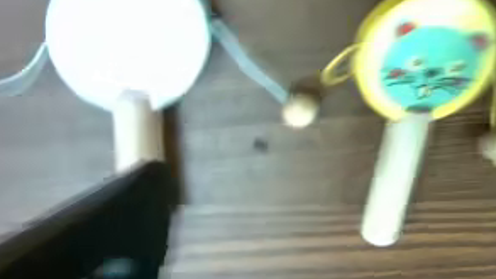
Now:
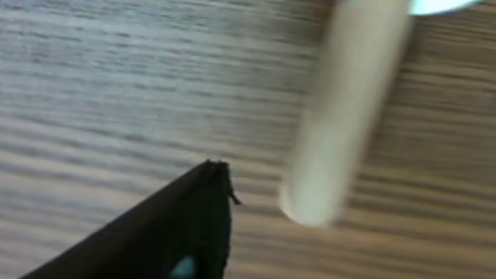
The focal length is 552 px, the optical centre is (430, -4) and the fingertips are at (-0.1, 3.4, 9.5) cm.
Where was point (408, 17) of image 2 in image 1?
[150, 112]
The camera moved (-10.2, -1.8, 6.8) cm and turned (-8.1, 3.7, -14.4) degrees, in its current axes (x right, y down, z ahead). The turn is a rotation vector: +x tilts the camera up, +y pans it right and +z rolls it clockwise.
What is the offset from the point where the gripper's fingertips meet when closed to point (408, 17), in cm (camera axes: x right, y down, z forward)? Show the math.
In image 1: (150, 112)
Lens distortion: small
With the camera's turn undone = (150, 112) rotated by (8.1, -3.7, 14.4) degrees = (96, -43)
Disparity in x = 96 - 408 = -312 px
Pixels from centre = 96 - 430 = -334 px
Depth = (focal length × move right - pixels from centre × move ahead) / disparity = (552 × (-10.2) - (-334) × 6.8) / (-312) = (-5630.4 - (-2271.2)) / (-312) = -3359.2 / (-312) = 10.8 cm
Right of the camera = (x - centre x) × depth / focal length = (408 - 430) × 10.8 / 552 = -0.4 cm
Down from the camera = (y - centre y) × depth / focal length = (17 - (-4)) × 10.8 / 552 = 0.4 cm
Offset = (right, down, depth) - fingertips = (-0.4, 0.4, 10.8) - (-0.1, 3.4, 9.5) = (-0.3, -3.0, 1.3) cm
Would the fingertips close on that exact spot? no
